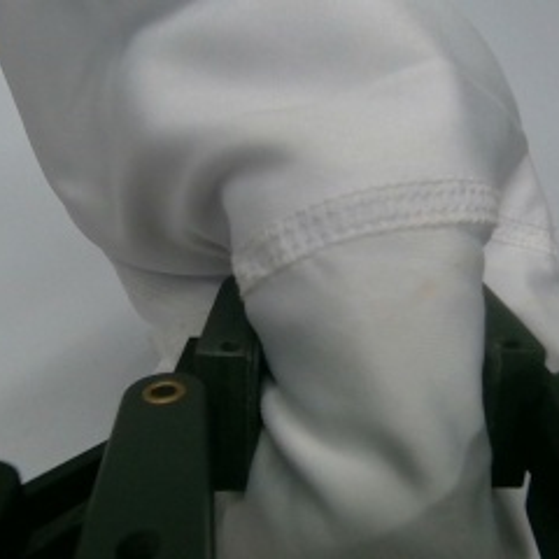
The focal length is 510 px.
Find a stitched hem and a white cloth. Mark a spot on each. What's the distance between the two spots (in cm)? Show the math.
Stitched hem: at (434, 203), depth ≈ 6.9 cm
White cloth: at (280, 140), depth ≈ 7.0 cm
Gap across the image ≈ 2.3 cm
Depth gap = 7.0 − 6.9 = 0.1 cm
Total distance = √(gap across the image² + depth gap²) = √(2.3² + 0.1²) = 2.3 cm
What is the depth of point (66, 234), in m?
0.201
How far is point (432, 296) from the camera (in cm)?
6.9
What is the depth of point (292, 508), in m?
0.073
